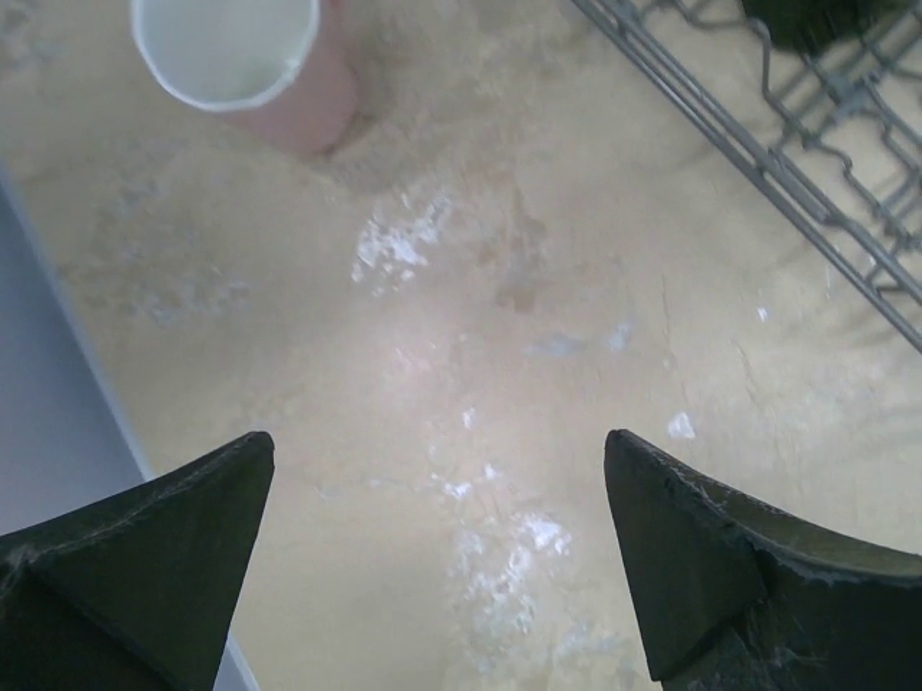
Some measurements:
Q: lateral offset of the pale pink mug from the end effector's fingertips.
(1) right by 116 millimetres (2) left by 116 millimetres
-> 2
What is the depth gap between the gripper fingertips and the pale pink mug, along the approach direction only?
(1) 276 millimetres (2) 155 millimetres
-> 1
